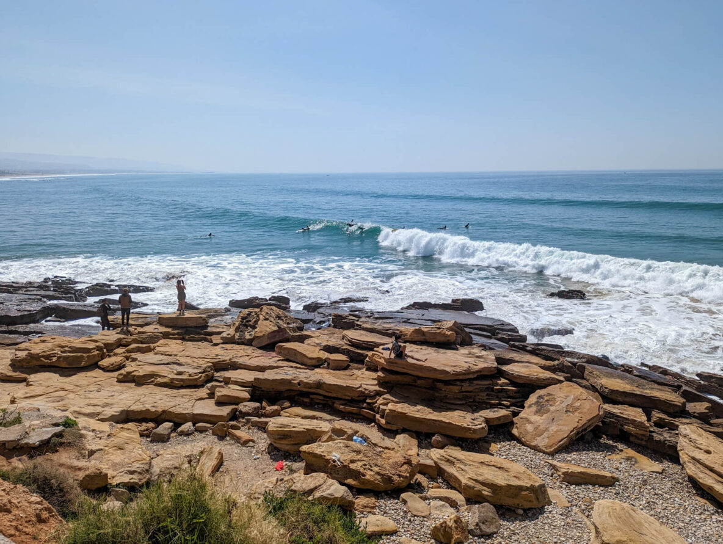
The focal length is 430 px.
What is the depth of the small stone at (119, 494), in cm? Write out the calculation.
Opposite edges: (109, 495), (130, 495)
Actual size ≈ 28.7 cm
Apparent size = 130 - 109 = 21 px
Depth = focal length · actual size / apparent size = 430 · 28.7 / 21 = 587.7 cm
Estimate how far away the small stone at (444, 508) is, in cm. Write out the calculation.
Opposite edges: (430, 511), (456, 512)
Actual size ≈ 38.0 cm
Apparent size = √((456 - 430)² + (512 - 511)²) = 26 px
Depth = focal length · actual size / apparent size = 430 · 38.0 / 26 = 628.5 cm
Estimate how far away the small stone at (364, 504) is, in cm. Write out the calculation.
Opposite edges: (354, 502), (378, 502)
Actual size ≈ 34.3 cm
Apparent size = 378 - 354 = 24 px
Depth = focal length · actual size / apparent size = 430 · 34.3 / 24 = 614.5 cm
